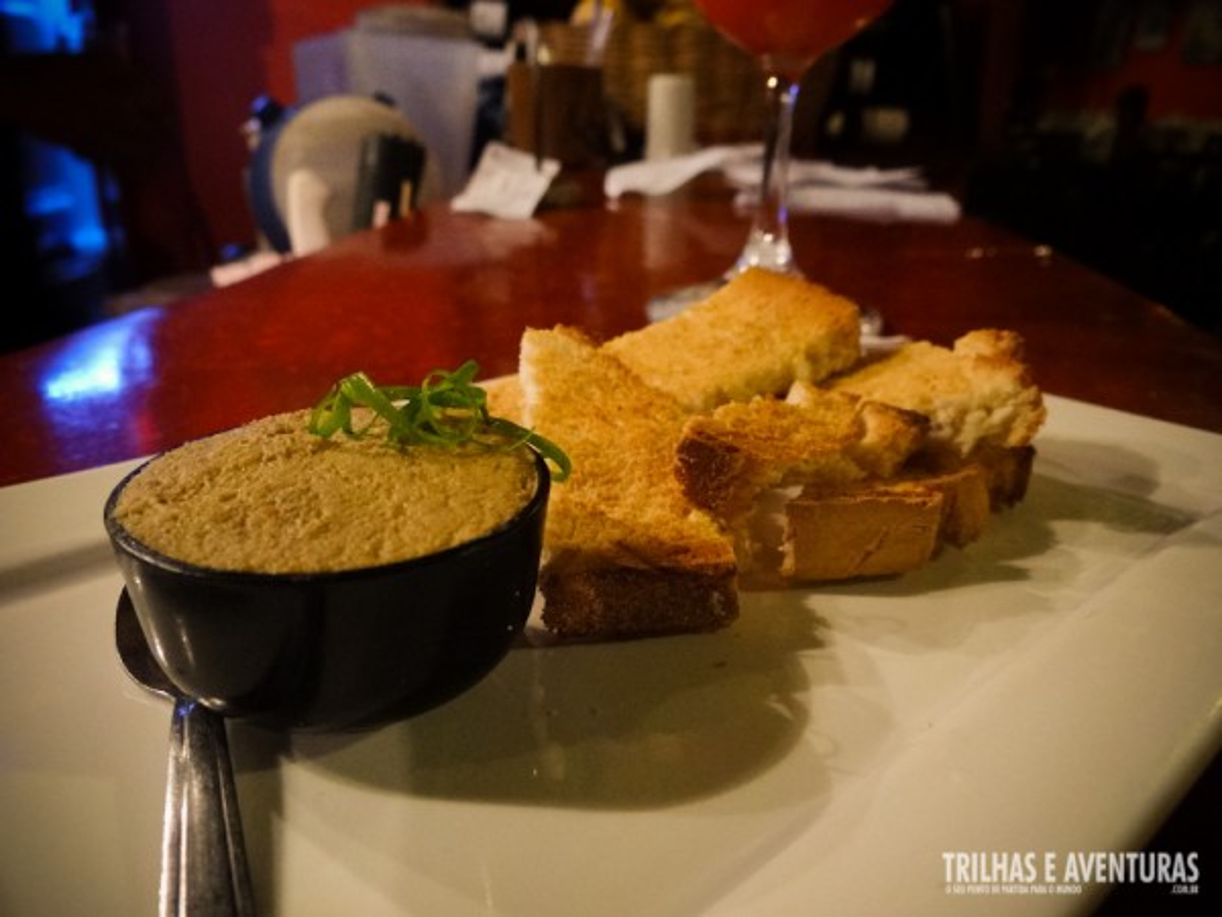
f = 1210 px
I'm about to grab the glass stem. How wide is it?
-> 0.010m
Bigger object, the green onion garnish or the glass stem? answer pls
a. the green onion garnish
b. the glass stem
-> b
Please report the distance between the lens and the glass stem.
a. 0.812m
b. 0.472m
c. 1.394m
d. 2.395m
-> b
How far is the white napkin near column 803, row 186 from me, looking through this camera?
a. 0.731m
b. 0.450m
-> a
